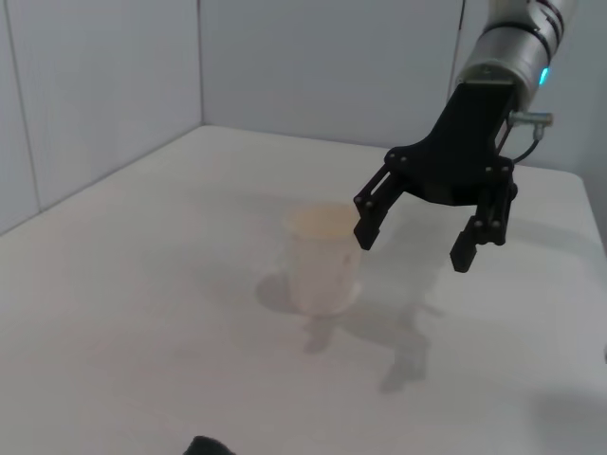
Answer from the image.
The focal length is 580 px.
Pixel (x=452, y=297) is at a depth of 52.7 centimeters.
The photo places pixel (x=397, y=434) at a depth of 37.6 centimeters.
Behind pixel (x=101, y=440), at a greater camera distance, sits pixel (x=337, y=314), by 13.3 centimeters.
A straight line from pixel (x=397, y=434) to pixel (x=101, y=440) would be 18.6 centimeters long.
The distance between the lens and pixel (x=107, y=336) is 45.1 centimeters.
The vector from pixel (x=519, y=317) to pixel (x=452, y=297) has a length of 5.7 centimeters.
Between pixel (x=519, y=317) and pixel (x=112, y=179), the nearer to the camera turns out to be pixel (x=519, y=317).
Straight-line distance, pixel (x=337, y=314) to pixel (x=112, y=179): 38.3 centimeters.
